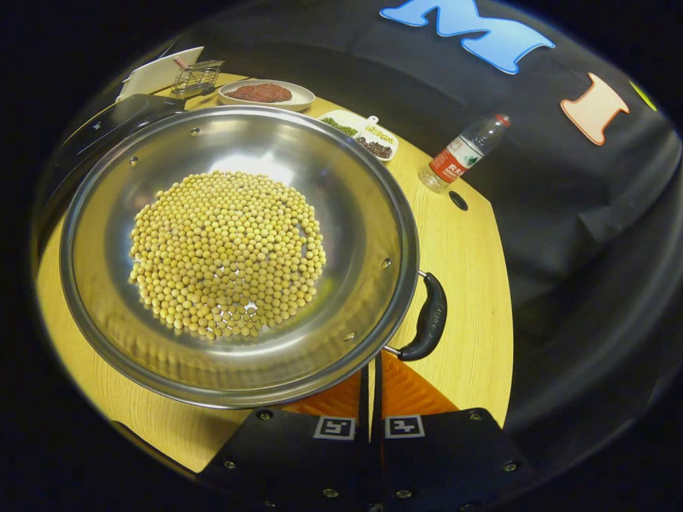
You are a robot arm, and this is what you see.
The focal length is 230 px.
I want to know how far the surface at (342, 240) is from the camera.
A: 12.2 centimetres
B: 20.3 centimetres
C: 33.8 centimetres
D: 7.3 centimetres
B: 20.3 centimetres
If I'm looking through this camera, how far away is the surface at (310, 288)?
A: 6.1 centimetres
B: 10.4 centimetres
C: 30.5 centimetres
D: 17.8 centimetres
D: 17.8 centimetres
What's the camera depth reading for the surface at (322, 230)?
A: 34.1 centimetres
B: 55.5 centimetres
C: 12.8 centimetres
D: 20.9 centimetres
D: 20.9 centimetres
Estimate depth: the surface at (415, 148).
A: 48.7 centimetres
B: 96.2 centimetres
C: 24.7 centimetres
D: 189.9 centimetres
A: 48.7 centimetres
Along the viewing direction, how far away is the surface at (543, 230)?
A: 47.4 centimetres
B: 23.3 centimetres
A: 47.4 centimetres
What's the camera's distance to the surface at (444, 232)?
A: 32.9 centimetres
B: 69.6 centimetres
A: 32.9 centimetres
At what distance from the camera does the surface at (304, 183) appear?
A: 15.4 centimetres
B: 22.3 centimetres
B: 22.3 centimetres
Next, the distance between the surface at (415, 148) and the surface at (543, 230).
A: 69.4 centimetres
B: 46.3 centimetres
B: 46.3 centimetres
